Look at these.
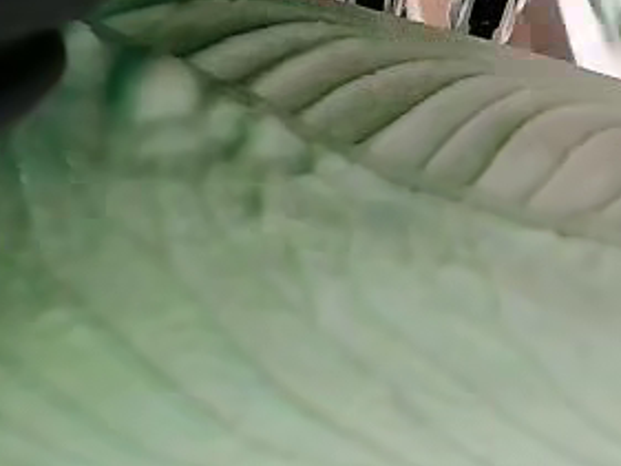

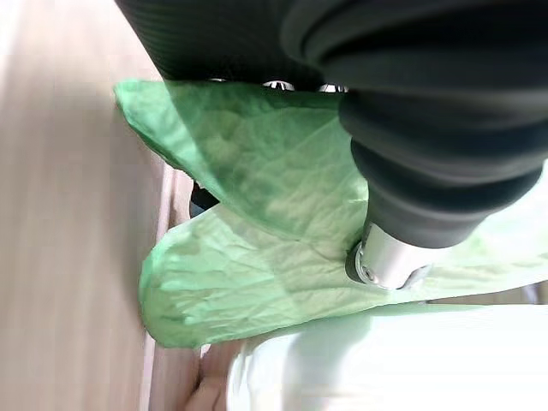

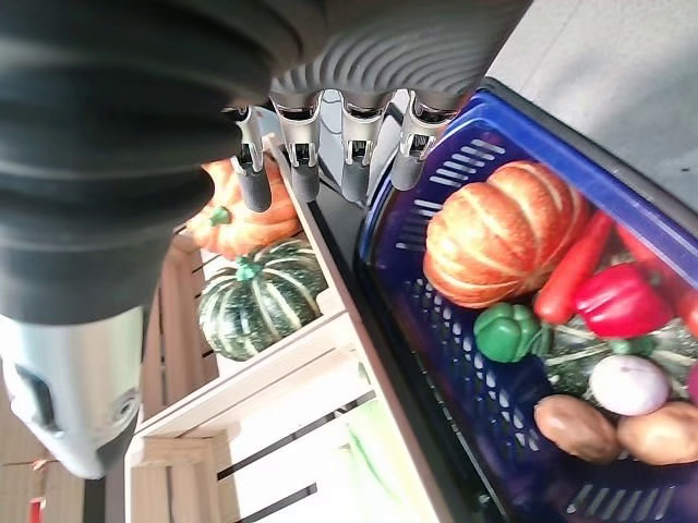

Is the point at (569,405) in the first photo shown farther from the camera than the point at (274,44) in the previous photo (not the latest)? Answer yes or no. yes
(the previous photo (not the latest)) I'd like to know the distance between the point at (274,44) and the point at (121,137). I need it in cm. 5.3 cm
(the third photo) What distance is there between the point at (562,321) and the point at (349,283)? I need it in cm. 28.7 cm
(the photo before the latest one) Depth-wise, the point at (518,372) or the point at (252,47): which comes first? the point at (252,47)
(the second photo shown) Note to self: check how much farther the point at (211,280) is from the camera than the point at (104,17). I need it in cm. 3.3 cm
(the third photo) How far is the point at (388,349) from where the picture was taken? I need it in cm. 46.7 cm
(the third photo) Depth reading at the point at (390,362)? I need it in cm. 45.2 cm
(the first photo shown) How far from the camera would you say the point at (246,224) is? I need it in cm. 8.2 cm
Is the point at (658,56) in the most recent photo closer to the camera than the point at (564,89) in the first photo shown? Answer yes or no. no
